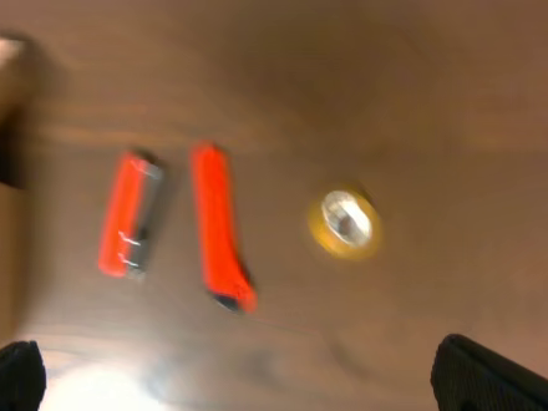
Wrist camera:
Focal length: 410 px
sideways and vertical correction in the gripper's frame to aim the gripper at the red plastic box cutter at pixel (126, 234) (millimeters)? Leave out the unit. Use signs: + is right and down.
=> -97, 87
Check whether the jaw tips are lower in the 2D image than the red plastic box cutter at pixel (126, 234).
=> yes
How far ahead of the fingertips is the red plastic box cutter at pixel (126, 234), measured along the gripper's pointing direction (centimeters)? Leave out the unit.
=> 24.8
